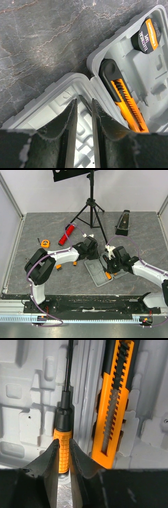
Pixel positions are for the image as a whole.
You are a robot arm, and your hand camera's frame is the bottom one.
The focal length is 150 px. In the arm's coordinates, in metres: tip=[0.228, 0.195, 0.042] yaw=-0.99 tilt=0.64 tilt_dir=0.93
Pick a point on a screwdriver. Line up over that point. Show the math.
Screwdriver: at (64, 454)
Going straight down, the gripper lands at: (70, 432)
Offset right in the image ≈ -0.003 m
Offset up in the image ≈ -0.019 m
Image right, in the arm's axes = (cos(yaw), sin(yaw)) = (cos(-0.99), sin(-0.99)) = (0.549, -0.836)
Image up, in the arm's axes = (-sin(yaw), cos(yaw)) = (0.836, 0.549)
Move = offset right * image right + offset up * image up = -0.003 * (0.549, -0.836) + (-0.019) * (0.836, 0.549) = (-0.018, -0.008) m
Target = tip + move = (0.228, 0.195) + (-0.018, -0.008) = (0.210, 0.187) m
Length of the move = sqrt((-0.018)^2 + (-0.008)^2) = 0.01970 m
Already lined up (within 0.02 m)? 0.01970 < 0.02, so yes
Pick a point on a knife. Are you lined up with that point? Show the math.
Knife: at (113, 402)
Going straight down, the gripper lands at: (70, 432)
Offset right in the image ≈ 0.045 m
Offset up in the image ≈ 0.037 m
Image right, in the arm's axes = (cos(yaw), sin(yaw)) = (cos(-0.99), sin(-0.99)) = (0.549, -0.836)
Image up, in the arm's axes = (-sin(yaw), cos(yaw)) = (0.836, 0.549)
Move = offset right * image right + offset up * image up = 0.045 * (0.549, -0.836) + 0.037 * (0.836, 0.549) = (0.056, -0.017) m
Target = tip + move = (0.228, 0.195) + (0.056, -0.017) = (0.284, 0.178) m
Length of the move = sqrt(0.056^2 + (-0.017)^2) = 0.059 m
Lined up (within 0.02 m)? 0.059 >= 0.02, so no
